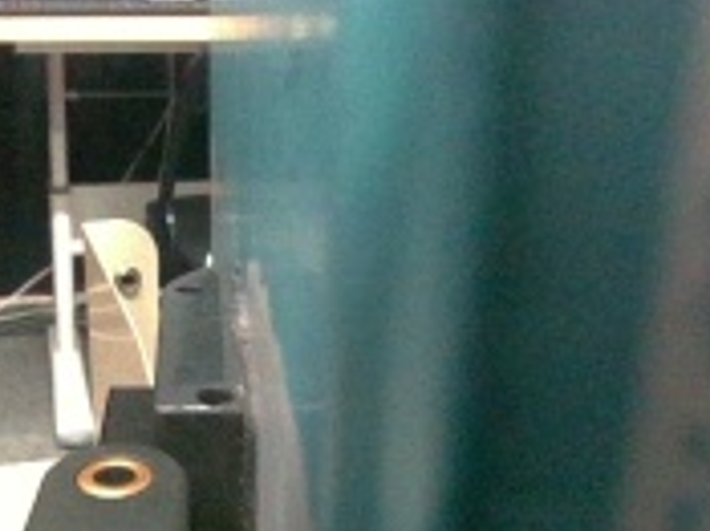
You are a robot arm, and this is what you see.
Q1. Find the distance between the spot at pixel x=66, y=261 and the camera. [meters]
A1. ~1.73 meters

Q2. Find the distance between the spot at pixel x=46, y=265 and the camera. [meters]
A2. ~1.95 meters

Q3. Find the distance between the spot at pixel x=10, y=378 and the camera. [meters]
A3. ~1.75 meters

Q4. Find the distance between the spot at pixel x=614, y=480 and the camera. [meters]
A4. ~0.05 meters

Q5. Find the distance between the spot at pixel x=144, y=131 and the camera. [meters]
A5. ~1.79 meters

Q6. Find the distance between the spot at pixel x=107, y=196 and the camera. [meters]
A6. ~1.72 meters

